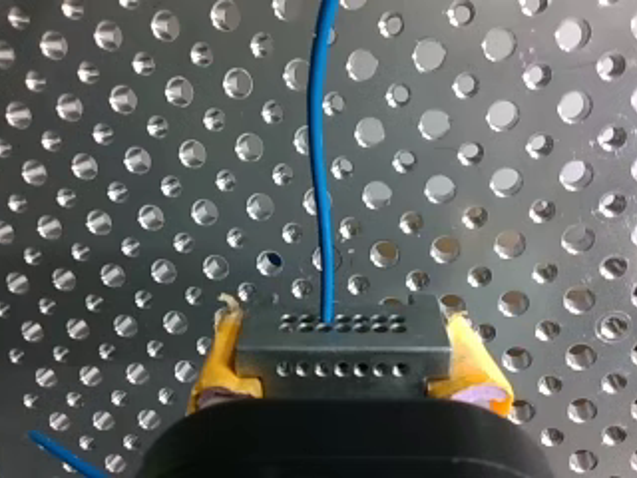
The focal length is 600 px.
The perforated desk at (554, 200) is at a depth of 18.4 cm.
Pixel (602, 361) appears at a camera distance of 19.5 cm.
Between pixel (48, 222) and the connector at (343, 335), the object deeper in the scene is pixel (48, 222).
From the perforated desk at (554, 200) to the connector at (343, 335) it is 10.2 cm.
